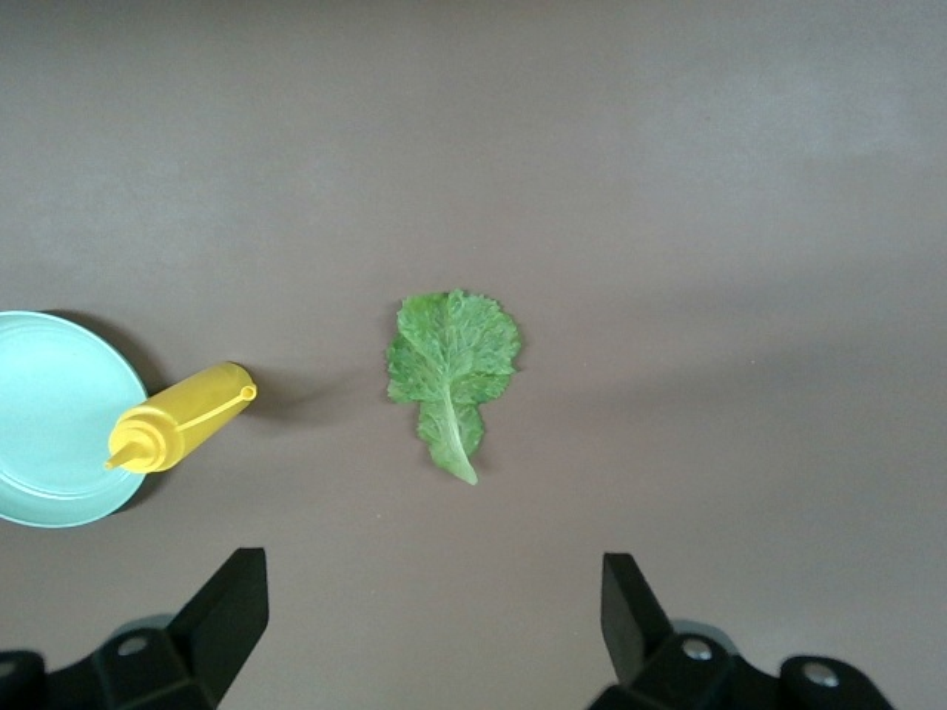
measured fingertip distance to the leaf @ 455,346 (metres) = 0.343
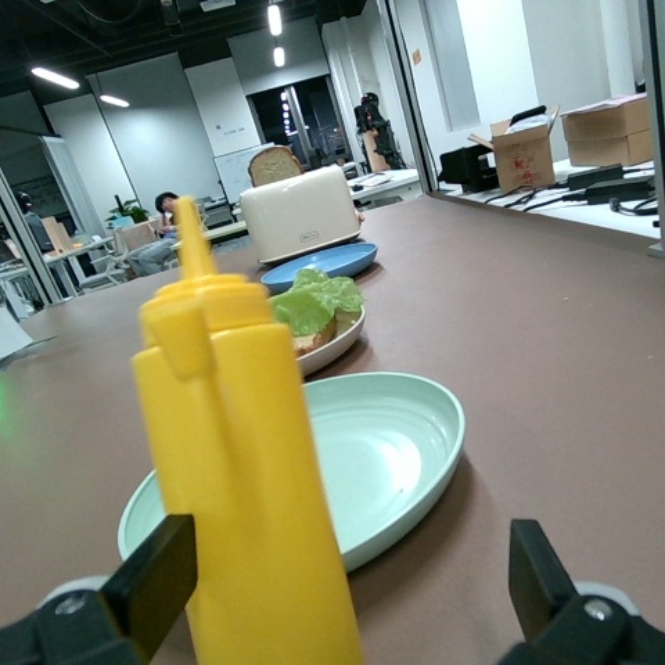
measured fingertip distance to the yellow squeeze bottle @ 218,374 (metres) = 0.063
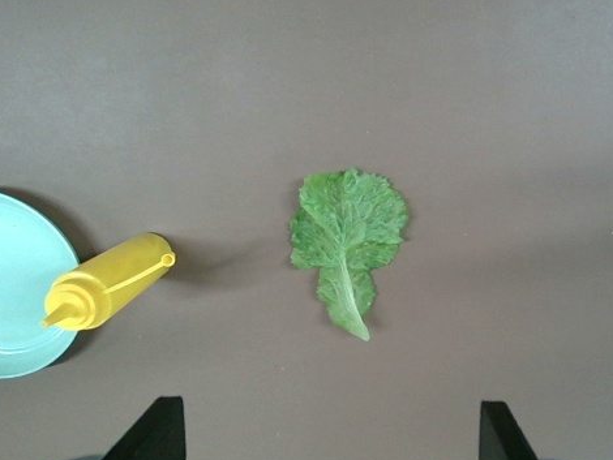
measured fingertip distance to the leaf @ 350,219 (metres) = 0.343
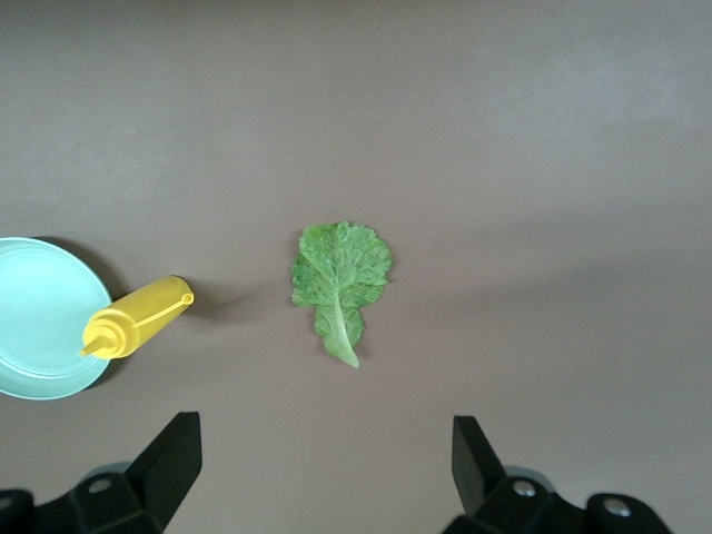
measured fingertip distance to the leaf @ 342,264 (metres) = 0.343
